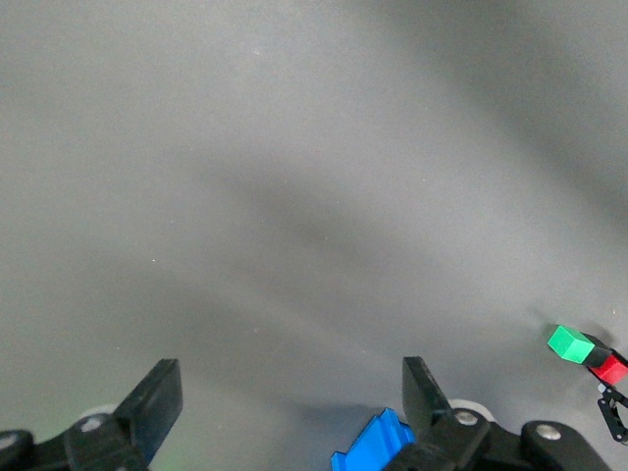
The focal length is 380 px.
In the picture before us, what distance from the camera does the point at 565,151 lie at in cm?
45.6

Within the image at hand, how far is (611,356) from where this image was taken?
0.538m

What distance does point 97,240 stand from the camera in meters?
0.449

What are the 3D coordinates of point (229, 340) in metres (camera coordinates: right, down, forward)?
(-0.120, 0.138, 0.517)

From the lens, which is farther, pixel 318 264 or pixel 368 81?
pixel 318 264

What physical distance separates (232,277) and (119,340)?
17.9 cm

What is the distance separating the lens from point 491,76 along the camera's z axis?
41.7 centimetres

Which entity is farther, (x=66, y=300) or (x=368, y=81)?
(x=66, y=300)

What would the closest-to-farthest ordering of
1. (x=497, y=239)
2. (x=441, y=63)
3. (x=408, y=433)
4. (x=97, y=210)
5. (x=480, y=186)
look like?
1. (x=441, y=63)
2. (x=97, y=210)
3. (x=480, y=186)
4. (x=497, y=239)
5. (x=408, y=433)

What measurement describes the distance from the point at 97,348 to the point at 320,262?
32.0 centimetres

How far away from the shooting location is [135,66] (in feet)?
1.257

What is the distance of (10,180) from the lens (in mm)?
414

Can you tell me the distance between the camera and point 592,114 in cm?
44.2

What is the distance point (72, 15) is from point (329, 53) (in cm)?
25.1

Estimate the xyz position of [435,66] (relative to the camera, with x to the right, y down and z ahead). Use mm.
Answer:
(127, -187, 408)

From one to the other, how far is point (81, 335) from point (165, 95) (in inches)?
12.95

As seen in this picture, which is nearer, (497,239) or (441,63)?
(441,63)

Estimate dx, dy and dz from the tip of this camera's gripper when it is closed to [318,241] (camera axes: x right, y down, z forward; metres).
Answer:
(0.012, -0.060, 0.309)

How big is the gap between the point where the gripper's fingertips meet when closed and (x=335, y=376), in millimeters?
416

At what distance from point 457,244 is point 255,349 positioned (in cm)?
30.6

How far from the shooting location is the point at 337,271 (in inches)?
19.33

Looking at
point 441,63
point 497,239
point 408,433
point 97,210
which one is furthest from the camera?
point 408,433

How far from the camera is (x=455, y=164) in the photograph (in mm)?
451

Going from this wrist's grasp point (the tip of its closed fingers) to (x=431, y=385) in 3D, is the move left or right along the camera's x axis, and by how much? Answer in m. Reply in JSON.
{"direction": "right", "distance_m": 0.048}

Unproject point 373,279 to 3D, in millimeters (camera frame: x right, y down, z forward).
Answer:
(74, 52, 500)

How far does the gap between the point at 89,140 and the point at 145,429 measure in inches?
15.01

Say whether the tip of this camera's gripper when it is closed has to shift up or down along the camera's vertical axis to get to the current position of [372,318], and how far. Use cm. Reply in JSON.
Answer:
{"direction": "down", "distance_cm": 4.6}
